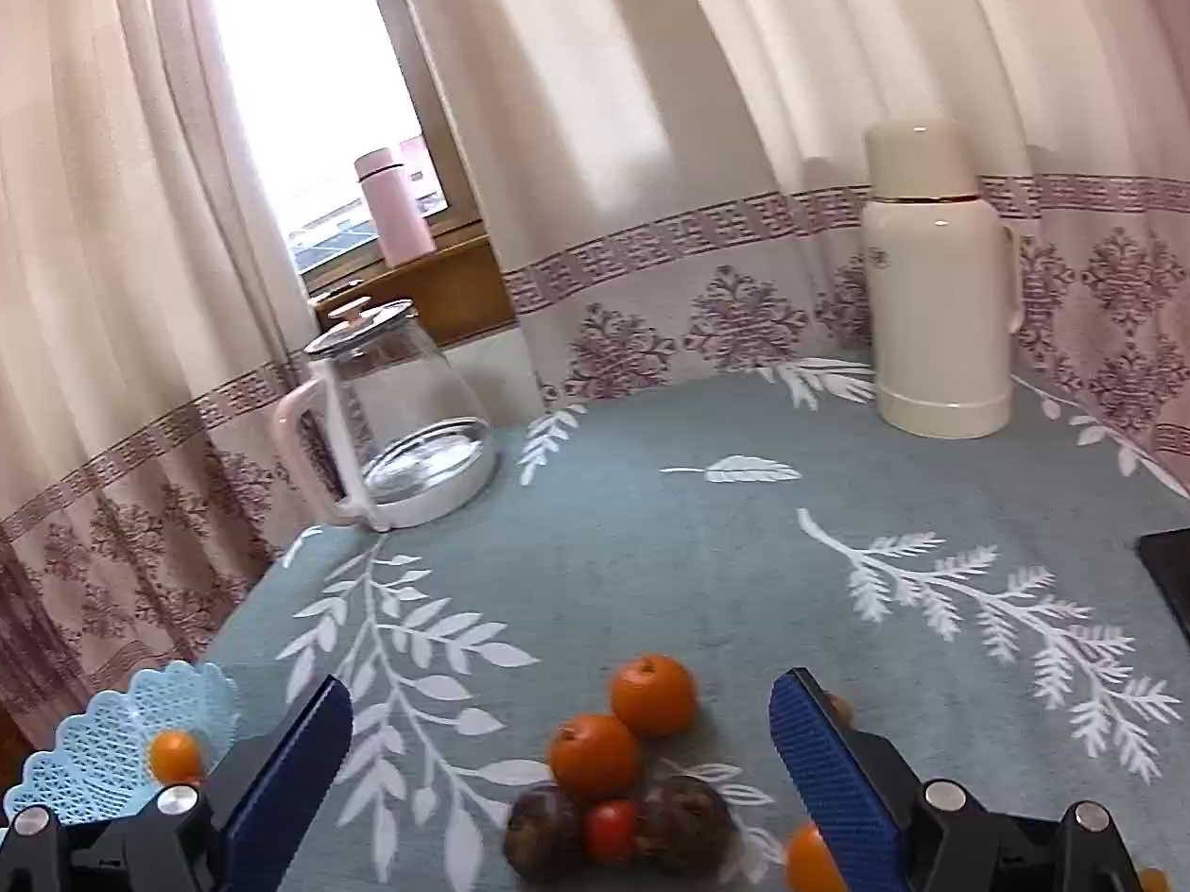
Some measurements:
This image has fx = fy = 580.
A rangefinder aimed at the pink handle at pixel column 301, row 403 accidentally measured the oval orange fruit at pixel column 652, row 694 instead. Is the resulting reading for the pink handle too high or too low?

too low

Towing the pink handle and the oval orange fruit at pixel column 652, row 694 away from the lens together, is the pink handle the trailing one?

no

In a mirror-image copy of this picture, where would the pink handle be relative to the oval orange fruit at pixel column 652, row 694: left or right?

right

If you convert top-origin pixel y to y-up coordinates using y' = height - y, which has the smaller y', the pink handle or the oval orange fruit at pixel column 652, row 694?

the oval orange fruit

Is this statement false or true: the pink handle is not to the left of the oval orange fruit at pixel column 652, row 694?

false

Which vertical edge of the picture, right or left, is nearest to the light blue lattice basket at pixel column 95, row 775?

left

